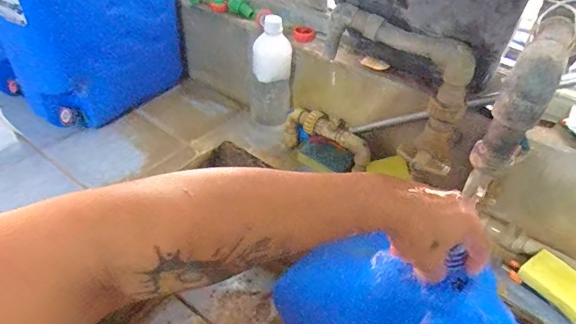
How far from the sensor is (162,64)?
0.983 metres

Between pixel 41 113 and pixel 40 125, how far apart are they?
0.056m

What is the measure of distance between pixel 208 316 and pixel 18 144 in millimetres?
584

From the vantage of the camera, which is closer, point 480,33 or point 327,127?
point 480,33

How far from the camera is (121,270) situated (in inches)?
8.98

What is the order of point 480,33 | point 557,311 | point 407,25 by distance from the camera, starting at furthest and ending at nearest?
point 557,311
point 407,25
point 480,33

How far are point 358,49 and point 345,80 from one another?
63 mm

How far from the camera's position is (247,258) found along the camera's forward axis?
0.272 m

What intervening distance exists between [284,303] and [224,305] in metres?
0.150

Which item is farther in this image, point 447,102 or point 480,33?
point 447,102

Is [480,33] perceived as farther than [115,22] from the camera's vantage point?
No

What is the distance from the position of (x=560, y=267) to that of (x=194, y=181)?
61.3 cm

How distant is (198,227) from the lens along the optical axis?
0.250m

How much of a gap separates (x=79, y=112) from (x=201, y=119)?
0.843ft

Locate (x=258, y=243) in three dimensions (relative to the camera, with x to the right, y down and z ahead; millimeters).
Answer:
(-20, 56, 272)

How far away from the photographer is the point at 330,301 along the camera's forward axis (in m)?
0.835

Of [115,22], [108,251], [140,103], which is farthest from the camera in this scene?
[140,103]

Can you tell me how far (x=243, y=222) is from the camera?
0.266 m

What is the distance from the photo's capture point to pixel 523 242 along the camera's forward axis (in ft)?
2.189

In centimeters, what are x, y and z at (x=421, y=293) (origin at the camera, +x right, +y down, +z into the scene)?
(26.7, 26.0, 78.0)

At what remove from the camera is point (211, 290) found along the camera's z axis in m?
0.919

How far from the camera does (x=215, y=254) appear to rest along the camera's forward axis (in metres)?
0.256

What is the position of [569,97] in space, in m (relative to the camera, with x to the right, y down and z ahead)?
(0.433, -0.099, 0.584)
